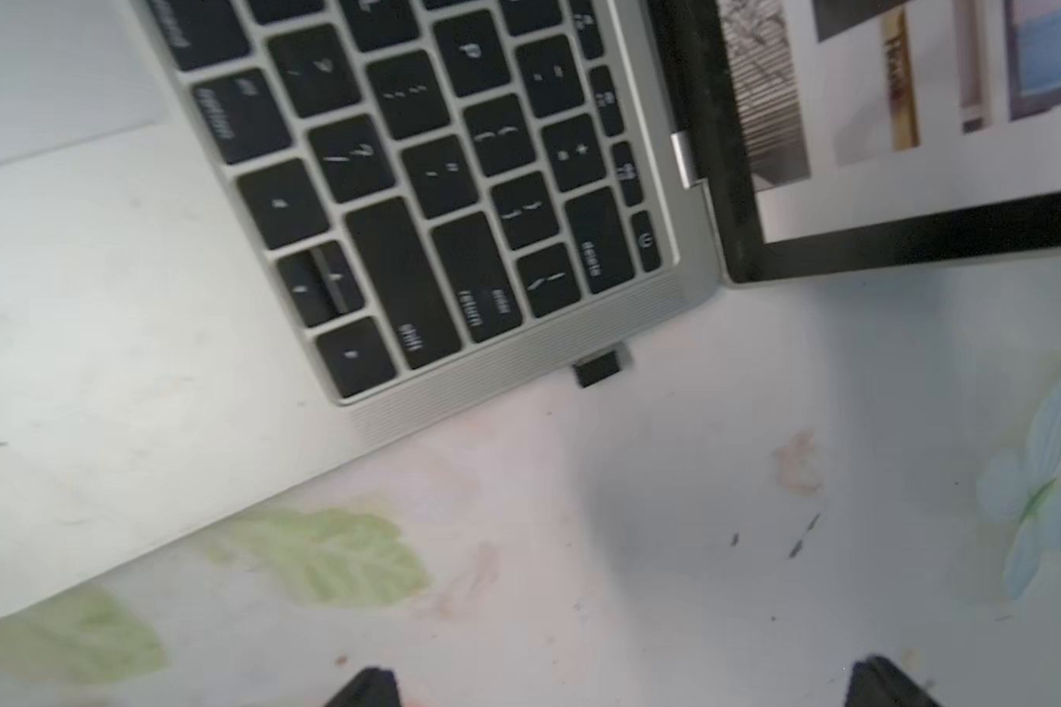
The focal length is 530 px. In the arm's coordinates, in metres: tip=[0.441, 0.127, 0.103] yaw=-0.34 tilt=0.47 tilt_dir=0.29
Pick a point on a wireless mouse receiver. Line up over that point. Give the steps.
Wireless mouse receiver: pixel (603, 367)
Spot straight below the gripper: (512, 495)
Error right in the picture ≈ 0.029 m
Error up in the picture ≈ 0.040 m
Picture right, in the arm's axes = (cos(yaw), sin(yaw)) = (cos(-0.34), sin(-0.34)) = (0.943, -0.333)
Picture up, in the arm's axes = (-sin(yaw), cos(yaw)) = (0.333, 0.943)
Move = error right × picture right + error up × picture up = 0.029 × (0.943, -0.333) + 0.040 × (0.333, 0.943) = (0.041, 0.028) m
New position = tip + move = (0.441, 0.127) + (0.041, 0.028) = (0.482, 0.155) m
Distance to move = √(0.041² + 0.028²) = 0.050 m
Already lined up (within 0.02 m)? 0.050 ≥ 0.02, so no
